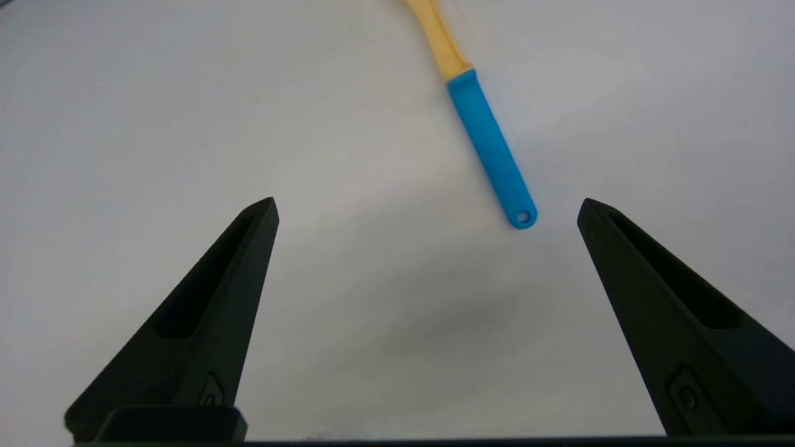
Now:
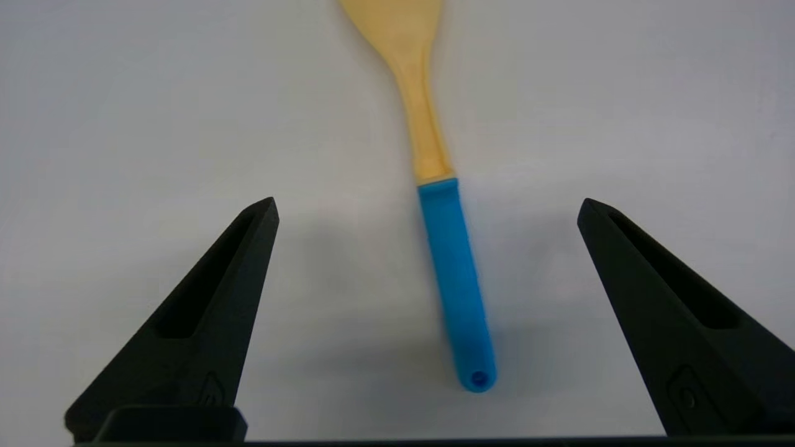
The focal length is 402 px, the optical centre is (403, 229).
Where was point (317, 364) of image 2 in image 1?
[400, 236]
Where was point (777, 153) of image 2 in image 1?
out of view
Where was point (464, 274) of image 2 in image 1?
[495, 139]
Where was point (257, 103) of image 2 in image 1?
[307, 51]
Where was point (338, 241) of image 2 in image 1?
[394, 141]
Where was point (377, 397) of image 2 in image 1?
[450, 250]
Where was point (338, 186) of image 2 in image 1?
[384, 99]
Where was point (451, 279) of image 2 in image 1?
[486, 144]
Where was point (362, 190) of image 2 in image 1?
[403, 97]
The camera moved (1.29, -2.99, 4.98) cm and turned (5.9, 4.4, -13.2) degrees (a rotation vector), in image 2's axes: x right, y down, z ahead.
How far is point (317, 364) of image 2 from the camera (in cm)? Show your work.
Match in image 1: (400, 236)
Lens distortion: small
Without the rotation = (400, 236) rotated by (-5.9, -4.4, 13.2) degrees = (363, 273)
Parallax in y = 273 − 364 = -91 px
Pixels from centre = 273 − 229 = 44 px
Depth = (focal length × move down − pixels from centre × move ahead) / parallax = (402 × (-2.99) − 44 × 4.98) / (-91) = (-1201.98 − 219.12) / (-91) = -1421.1 / (-91) = 15.6 cm
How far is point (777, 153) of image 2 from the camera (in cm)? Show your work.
Match in image 1: out of view, so can't triangulate
Depth ≈ 15.0 cm
